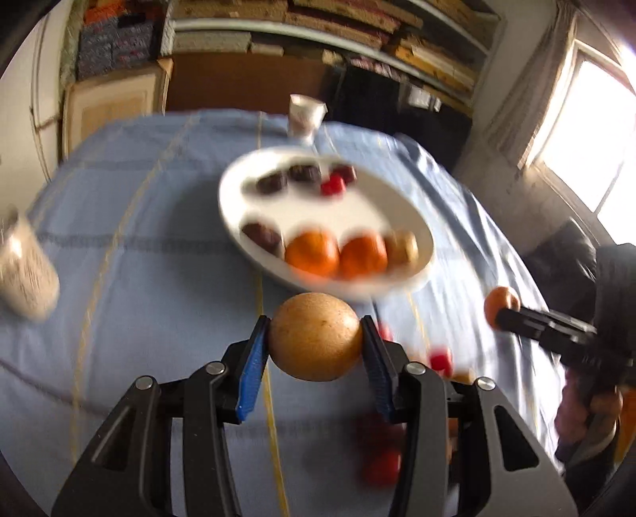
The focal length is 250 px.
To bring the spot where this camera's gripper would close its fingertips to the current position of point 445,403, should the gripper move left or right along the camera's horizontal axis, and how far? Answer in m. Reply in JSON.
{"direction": "right", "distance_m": 0.040}

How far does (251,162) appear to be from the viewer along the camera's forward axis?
0.288 meters

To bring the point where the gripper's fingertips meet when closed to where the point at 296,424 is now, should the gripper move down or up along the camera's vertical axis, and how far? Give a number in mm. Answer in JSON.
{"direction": "down", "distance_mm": 79}

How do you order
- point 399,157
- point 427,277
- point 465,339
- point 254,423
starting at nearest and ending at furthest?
point 254,423
point 465,339
point 427,277
point 399,157

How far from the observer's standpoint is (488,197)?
1301 mm

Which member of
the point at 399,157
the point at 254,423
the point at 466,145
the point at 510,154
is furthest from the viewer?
the point at 466,145

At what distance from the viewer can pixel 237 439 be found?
12.5 centimetres

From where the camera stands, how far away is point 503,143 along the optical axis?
3.436 ft

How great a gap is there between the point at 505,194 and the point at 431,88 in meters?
0.816

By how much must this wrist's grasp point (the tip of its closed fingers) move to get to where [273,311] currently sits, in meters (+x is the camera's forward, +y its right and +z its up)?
(0.070, -0.034, -0.006)

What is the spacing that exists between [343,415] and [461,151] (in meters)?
1.824

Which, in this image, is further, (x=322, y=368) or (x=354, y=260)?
(x=354, y=260)

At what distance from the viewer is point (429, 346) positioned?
216 mm

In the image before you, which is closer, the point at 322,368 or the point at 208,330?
the point at 322,368

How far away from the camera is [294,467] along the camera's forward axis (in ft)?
0.396

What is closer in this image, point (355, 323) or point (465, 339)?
point (355, 323)

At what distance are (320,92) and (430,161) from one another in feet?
2.699

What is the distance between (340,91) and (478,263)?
110.5cm

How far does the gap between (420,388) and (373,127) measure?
140.3 centimetres

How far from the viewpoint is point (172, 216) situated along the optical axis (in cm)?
23.7

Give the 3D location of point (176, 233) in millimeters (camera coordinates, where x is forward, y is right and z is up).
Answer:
(223, -143, 30)

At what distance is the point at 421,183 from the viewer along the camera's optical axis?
1.567 feet

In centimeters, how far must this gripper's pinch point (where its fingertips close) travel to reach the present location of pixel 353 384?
8.2

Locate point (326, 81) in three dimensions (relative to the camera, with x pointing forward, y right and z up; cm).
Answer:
(101.6, 6.2, 93.5)

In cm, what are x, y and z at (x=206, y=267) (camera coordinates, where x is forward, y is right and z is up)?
(20.9, -10.0, -0.4)

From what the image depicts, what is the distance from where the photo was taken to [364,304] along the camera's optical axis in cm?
22.9

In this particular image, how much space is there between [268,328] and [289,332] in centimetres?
1.4
